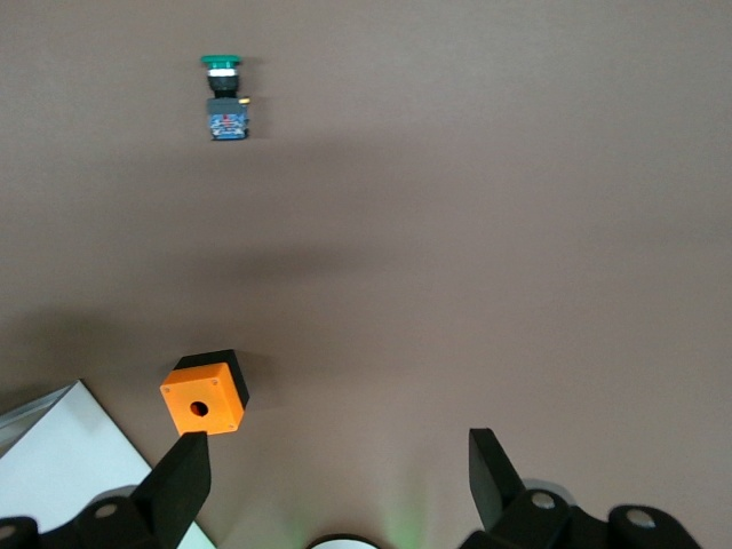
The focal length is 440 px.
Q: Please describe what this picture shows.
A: Two black gripper fingers are seen above a plain greyish-brown surface, on which there are an orange and black box with a round hole, a small component with a green top, and a partly visible white object.
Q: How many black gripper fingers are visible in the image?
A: Two
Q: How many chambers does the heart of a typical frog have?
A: Three chambers
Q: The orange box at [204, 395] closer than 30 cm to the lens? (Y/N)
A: N.
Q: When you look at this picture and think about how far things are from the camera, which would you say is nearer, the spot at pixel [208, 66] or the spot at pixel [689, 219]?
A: The spot at pixel [208, 66].
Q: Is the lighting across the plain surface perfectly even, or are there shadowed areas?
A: There are soft shadowed areas
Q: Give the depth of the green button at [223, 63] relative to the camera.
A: 42.2 cm.
